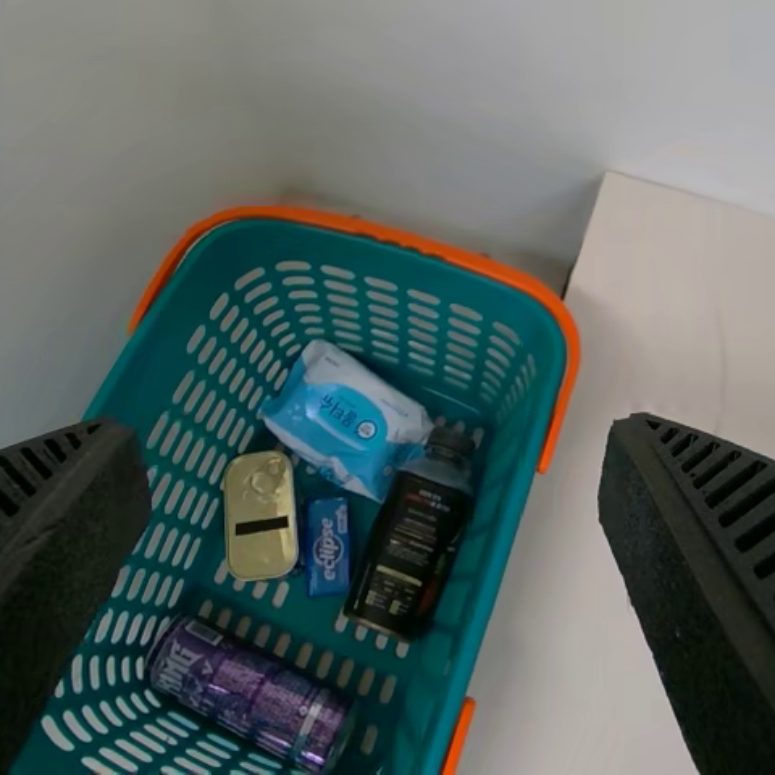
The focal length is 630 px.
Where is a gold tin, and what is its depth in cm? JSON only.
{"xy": [260, 498], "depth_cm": 50.6}
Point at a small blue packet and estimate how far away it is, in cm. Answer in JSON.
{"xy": [328, 549], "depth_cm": 51.2}
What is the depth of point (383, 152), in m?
0.585
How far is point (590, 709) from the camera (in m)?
0.362
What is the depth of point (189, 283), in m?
0.414
